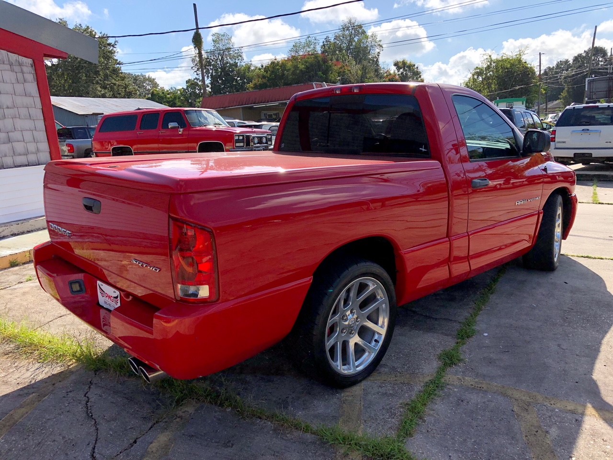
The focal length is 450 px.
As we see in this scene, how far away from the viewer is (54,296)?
9.44ft

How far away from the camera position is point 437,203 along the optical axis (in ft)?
10.4

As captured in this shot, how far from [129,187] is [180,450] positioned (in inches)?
54.4

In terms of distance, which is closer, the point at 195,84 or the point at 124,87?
the point at 124,87

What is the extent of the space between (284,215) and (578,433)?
6.55 feet

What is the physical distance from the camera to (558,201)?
4762 millimetres

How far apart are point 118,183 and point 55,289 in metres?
1.04

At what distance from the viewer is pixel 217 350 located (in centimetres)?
217

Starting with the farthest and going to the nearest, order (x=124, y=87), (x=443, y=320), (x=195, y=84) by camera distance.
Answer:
1. (x=195, y=84)
2. (x=124, y=87)
3. (x=443, y=320)

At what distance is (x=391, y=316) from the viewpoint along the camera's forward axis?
3.06 meters

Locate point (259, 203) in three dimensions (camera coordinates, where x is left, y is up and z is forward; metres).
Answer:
(0.22, 0.12, 2.16)

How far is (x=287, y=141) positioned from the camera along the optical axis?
14.7ft

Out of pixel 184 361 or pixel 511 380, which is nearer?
pixel 184 361

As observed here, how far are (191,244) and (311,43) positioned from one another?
80.0m

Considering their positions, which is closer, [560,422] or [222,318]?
[222,318]

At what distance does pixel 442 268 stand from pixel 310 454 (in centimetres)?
167

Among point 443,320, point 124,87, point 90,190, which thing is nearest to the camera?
point 90,190

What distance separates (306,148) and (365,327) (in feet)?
6.36

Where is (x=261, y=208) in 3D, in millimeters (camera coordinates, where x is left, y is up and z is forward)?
(215, 101, 2156)

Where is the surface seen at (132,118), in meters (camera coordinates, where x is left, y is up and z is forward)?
(5.17, 3.31, 13.52)

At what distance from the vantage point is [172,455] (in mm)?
2332

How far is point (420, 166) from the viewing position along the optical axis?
3.06 m

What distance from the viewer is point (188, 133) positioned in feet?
41.0
